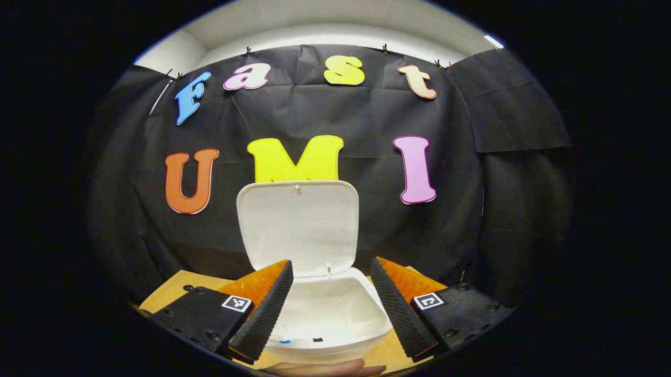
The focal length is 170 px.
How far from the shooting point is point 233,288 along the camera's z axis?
0.08 metres

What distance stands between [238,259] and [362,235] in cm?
49.3

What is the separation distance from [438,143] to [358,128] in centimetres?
32.8

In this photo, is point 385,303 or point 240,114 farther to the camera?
point 240,114

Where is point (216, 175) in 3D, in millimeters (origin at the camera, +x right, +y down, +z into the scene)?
(-437, -70, 508)

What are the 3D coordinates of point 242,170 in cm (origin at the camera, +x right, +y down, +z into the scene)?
(-32.8, -8.9, 53.3)

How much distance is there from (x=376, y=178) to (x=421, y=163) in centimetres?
18.6

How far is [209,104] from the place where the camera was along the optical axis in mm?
483

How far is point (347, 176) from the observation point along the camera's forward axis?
609 millimetres

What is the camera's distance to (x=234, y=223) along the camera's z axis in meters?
0.52

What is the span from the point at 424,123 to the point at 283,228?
65.5cm

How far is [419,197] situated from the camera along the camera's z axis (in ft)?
1.86

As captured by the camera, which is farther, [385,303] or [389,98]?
[389,98]

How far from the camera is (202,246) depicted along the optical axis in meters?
0.48

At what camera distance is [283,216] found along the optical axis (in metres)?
0.23

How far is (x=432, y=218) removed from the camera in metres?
0.58
